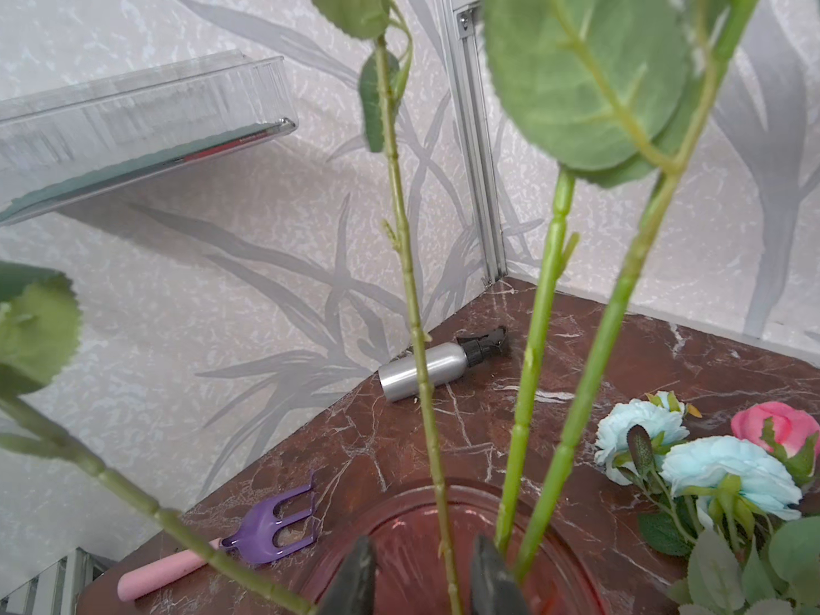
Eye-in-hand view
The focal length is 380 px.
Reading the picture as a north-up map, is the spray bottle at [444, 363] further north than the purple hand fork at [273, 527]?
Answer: yes
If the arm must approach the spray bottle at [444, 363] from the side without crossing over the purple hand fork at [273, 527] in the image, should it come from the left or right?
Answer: right
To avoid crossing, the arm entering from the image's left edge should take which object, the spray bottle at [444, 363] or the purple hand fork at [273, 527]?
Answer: the purple hand fork
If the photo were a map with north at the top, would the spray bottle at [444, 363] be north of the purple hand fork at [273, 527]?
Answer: yes
